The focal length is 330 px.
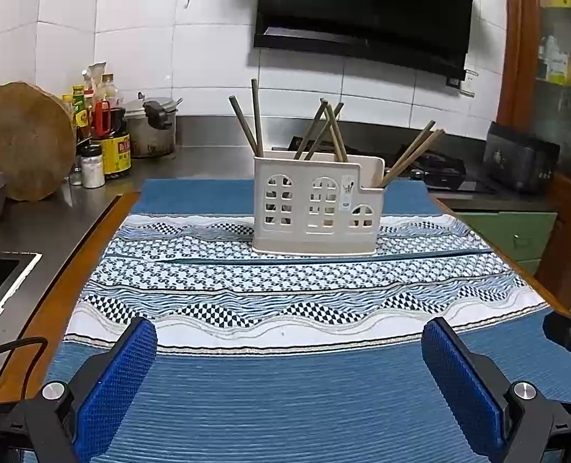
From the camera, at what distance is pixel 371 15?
40.05 inches

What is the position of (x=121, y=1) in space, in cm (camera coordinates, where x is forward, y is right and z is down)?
(91.6, -62.5, -86.7)

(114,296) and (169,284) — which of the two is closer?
(114,296)

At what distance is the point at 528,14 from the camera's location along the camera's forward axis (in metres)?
0.993

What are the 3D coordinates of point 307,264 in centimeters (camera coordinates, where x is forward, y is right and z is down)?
(48.9, 3.3, 4.8)

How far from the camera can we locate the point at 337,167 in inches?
17.43

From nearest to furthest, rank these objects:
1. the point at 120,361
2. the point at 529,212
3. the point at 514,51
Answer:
the point at 120,361, the point at 529,212, the point at 514,51

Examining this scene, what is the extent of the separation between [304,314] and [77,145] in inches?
27.99

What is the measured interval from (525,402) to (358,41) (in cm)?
129.5

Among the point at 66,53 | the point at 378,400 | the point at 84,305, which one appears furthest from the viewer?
the point at 66,53

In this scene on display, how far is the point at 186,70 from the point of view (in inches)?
43.17

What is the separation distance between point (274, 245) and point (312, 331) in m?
0.168

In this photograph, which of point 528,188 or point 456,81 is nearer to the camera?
point 528,188

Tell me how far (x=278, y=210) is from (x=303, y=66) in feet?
3.006

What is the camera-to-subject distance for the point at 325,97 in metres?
1.225

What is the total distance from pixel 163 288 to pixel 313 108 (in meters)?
1.039

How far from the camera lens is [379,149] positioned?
1321 mm

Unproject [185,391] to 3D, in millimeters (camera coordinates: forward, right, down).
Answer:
(272, -93, 149)

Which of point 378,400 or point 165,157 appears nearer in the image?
point 378,400

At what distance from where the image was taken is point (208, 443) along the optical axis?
0.227 m

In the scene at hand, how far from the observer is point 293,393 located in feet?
0.929

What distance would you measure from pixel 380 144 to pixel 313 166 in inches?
38.75

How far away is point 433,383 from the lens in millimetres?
291
